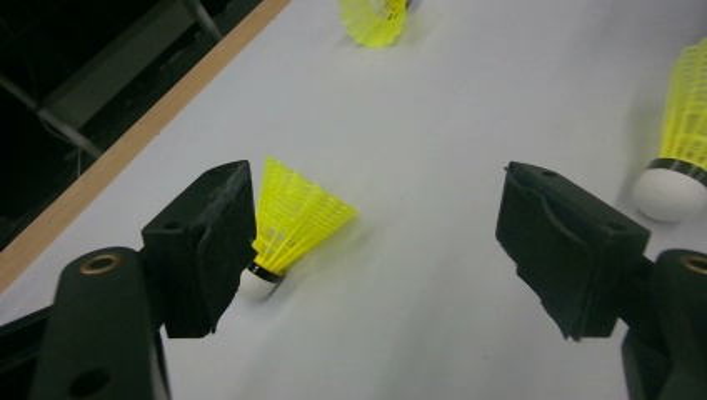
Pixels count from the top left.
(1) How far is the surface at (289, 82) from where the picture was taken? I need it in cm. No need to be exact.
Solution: Roughly 35 cm from the viewpoint.
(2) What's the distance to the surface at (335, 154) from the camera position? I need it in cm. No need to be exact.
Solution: Somewhere near 27 cm.
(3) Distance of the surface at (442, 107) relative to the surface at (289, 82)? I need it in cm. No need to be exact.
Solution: Best guess: 16 cm.
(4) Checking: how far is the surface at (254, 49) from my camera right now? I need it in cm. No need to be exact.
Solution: Maybe 41 cm.
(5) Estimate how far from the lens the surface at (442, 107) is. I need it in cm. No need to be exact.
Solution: Around 27 cm.
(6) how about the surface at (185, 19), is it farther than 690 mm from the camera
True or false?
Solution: true
